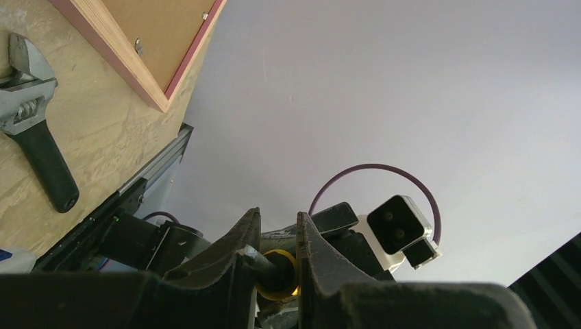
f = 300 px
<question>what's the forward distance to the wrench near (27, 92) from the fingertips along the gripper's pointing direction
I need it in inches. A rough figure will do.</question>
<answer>About 2 inches</answer>
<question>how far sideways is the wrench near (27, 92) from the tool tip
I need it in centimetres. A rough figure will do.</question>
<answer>Left 14 centimetres</answer>
